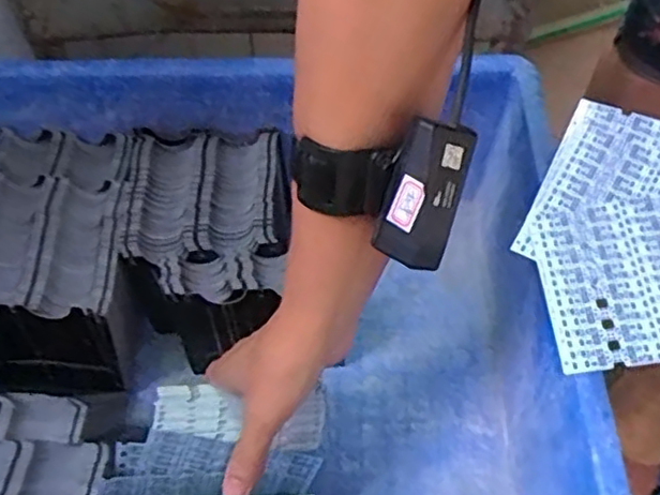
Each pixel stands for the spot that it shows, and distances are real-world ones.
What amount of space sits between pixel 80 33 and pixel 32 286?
0.24 m

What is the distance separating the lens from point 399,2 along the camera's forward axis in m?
0.32

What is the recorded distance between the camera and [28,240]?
522mm

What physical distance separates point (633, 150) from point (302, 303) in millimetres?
199

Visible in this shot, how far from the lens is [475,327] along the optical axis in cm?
58.9

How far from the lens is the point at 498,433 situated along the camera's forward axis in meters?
0.55

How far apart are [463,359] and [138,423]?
268 mm

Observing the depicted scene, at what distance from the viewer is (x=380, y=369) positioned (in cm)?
57.9

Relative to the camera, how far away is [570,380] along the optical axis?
1.332ft

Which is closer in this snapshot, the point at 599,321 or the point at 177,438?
the point at 599,321

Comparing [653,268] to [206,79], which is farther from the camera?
[206,79]

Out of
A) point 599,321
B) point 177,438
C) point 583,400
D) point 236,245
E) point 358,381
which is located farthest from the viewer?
point 358,381

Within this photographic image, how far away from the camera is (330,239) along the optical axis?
14.95 inches

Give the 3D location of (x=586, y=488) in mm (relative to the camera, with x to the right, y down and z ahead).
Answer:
(137, 128, 374)

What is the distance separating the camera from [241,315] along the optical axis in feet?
1.70

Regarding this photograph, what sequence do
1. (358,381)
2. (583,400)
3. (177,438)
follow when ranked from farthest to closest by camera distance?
(358,381)
(177,438)
(583,400)

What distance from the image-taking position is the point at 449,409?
0.55m

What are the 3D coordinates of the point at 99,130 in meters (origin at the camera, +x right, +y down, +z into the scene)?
(-0.189, -0.096, 0.570)

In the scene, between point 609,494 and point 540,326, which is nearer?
point 609,494

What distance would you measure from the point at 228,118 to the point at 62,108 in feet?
0.43

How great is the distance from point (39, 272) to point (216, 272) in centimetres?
13.0

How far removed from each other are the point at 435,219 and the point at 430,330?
272 millimetres

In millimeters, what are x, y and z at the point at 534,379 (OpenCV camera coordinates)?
(135, 88, 464)
